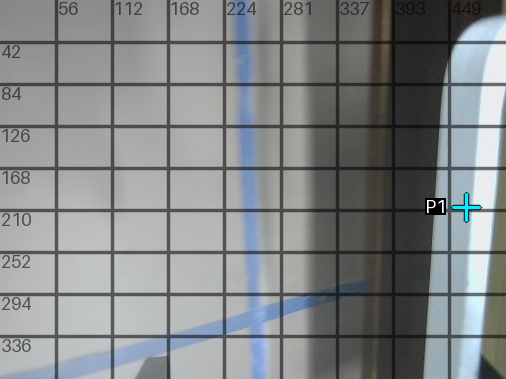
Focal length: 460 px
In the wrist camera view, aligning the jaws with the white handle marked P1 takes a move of 4.2 centimetres to the right and 5.9 centimetres up.
